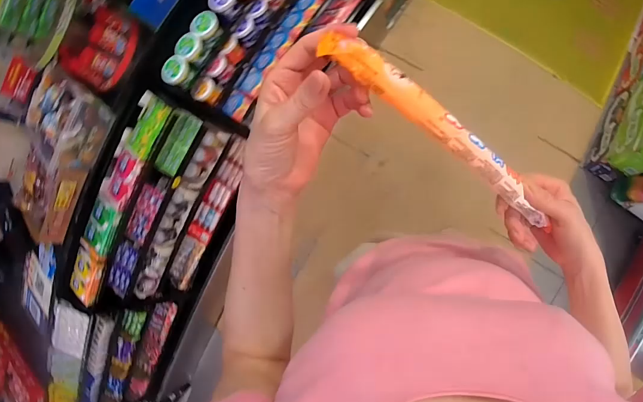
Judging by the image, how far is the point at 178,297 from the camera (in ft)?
3.876

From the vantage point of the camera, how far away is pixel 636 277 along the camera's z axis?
3.154 ft

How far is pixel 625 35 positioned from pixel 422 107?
1560 mm

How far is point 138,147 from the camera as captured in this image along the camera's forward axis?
0.763m

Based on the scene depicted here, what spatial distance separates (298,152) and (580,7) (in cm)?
152.5

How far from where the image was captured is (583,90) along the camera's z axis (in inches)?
42.30

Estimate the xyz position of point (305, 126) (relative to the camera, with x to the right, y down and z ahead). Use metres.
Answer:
(-0.013, -0.058, 0.288)

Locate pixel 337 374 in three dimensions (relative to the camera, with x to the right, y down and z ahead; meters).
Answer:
(0.005, 0.110, 0.216)

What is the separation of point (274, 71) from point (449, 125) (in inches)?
5.63

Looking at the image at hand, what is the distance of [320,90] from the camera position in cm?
22.6

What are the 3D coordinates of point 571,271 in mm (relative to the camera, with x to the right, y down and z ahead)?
(257, 82, 317)

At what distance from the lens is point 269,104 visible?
0.268 meters

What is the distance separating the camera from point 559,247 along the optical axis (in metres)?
0.313

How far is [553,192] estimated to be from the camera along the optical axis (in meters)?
0.307

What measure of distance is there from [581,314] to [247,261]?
35.1 centimetres

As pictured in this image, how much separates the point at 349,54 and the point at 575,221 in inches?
10.34

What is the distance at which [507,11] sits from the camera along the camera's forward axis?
3.812 feet

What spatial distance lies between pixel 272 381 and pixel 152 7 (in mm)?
652
